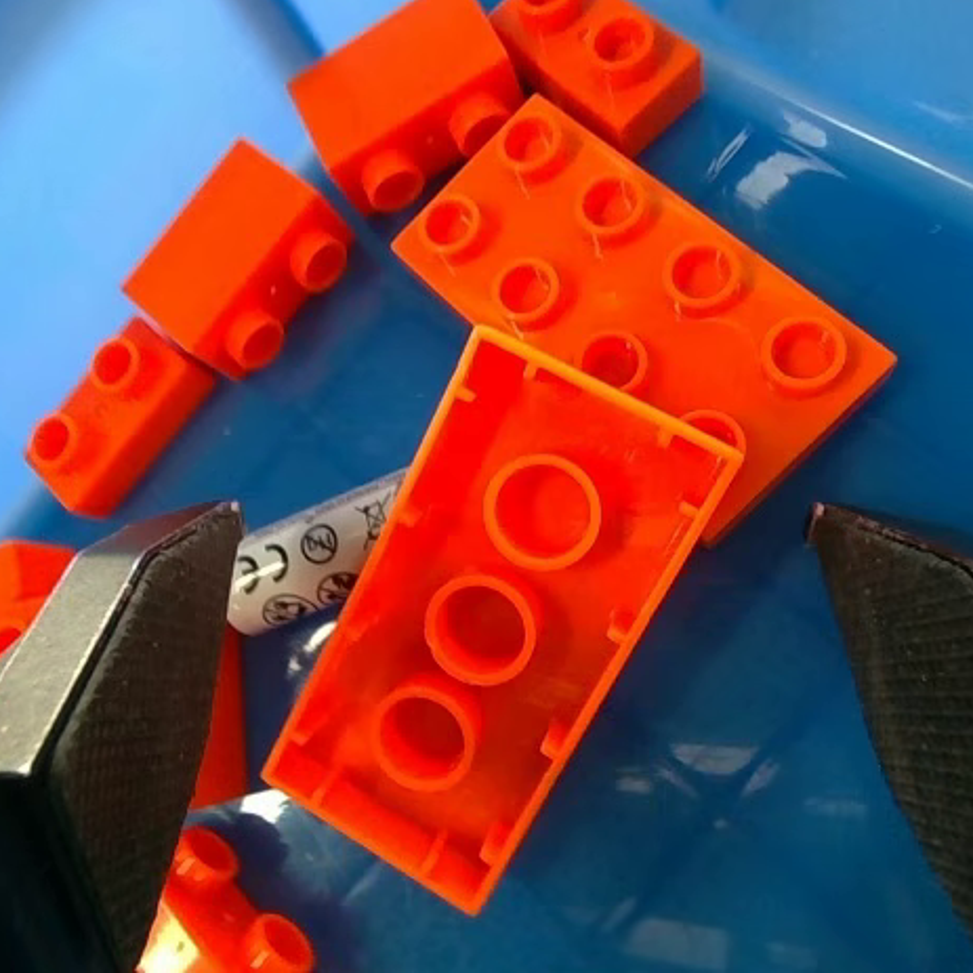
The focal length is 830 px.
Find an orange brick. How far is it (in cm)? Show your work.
Location: (551, 242)
Endpoints: (477, 154), (807, 451)
Span in pixels = √((807 - 477)² + (451 - 154)²) = 444 px
Physical span ≈ 6.1 cm
Distance = focal length · physical span / span in pixels = 830 · 6.1 / 444 = 11.4 cm
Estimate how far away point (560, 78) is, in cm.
12.2
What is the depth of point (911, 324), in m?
0.106
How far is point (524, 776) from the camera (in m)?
0.094
